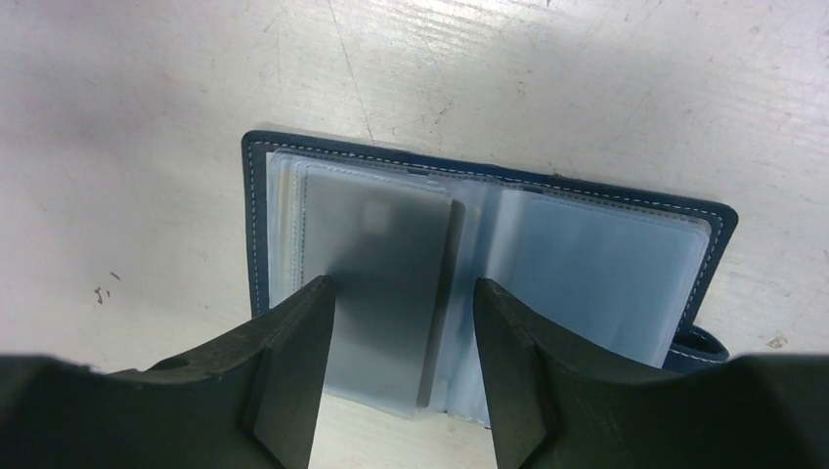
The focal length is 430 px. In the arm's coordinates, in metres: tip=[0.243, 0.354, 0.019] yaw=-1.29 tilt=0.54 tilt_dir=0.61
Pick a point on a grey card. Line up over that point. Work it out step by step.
Grey card: pixel (376, 264)
Going straight down, the gripper lands at: (402, 285)
Offset right in the image ≈ -0.008 m
Offset up in the image ≈ 0.009 m
Image right, in the arm's axes = (cos(yaw), sin(yaw)) = (cos(-1.29), sin(-1.29)) = (0.277, -0.961)
Image up, in the arm's axes = (-sin(yaw), cos(yaw)) = (0.961, 0.277)
Move = offset right × image right + offset up × image up = -0.008 × (0.277, -0.961) + 0.009 × (0.961, 0.277) = (0.006, 0.010) m
Target = tip + move = (0.243, 0.354) + (0.006, 0.010) = (0.249, 0.364) m
Distance to move = √(0.006² + 0.010²) = 0.012 m
Already lined up (within 0.02 m)? 0.012 < 0.02, so yes
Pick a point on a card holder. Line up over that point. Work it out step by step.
Card holder: pixel (587, 264)
Going straight down, the gripper lands at: (402, 285)
Offset right in the image ≈ 0.059 m
Offset up in the image ≈ 0.014 m
Image right, in the arm's axes = (cos(yaw), sin(yaw)) = (cos(-1.29), sin(-1.29)) = (0.277, -0.961)
Image up, in the arm's axes = (-sin(yaw), cos(yaw)) = (0.961, 0.277)
Move = offset right × image right + offset up × image up = 0.059 × (0.277, -0.961) + 0.014 × (0.961, 0.277) = (0.030, -0.053) m
Target = tip + move = (0.243, 0.354) + (0.030, -0.053) = (0.273, 0.301) m
Distance to move = √(0.030² + (-0.053)²) = 0.061 m
Already lined up (within 0.02 m)? 0.061 ≥ 0.02, so no
